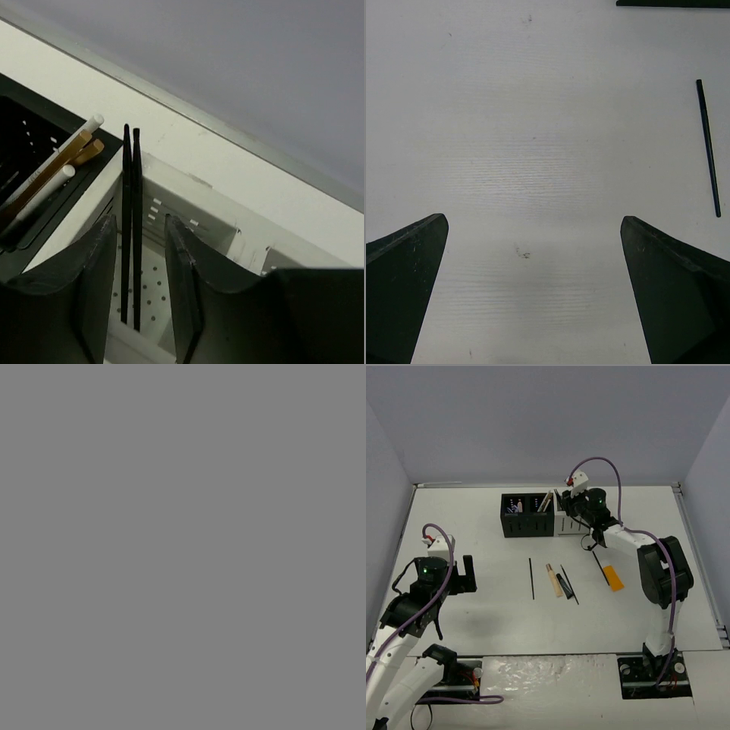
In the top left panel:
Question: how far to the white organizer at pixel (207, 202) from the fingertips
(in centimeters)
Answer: 5 cm.

